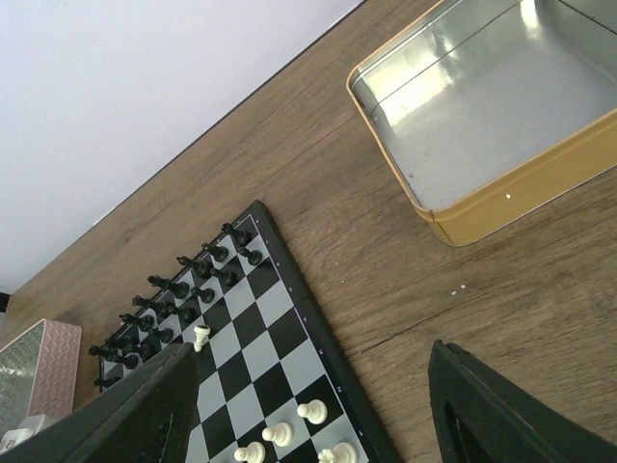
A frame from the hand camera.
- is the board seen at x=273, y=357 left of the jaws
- yes
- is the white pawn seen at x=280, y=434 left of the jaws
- yes
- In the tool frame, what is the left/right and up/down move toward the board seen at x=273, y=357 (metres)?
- 0.032 metres to the left, then 0.156 metres down
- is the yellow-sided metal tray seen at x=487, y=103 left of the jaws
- no
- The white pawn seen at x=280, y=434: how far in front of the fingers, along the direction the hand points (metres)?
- 0.111 metres
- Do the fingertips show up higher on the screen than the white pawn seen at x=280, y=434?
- yes
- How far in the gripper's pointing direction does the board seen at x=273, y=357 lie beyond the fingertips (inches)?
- 6.6 inches
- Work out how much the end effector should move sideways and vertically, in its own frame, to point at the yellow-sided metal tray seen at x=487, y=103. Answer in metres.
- 0.149 metres to the right, then 0.035 metres up
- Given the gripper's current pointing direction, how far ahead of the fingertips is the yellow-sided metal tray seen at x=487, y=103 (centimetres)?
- 26.6 centimetres
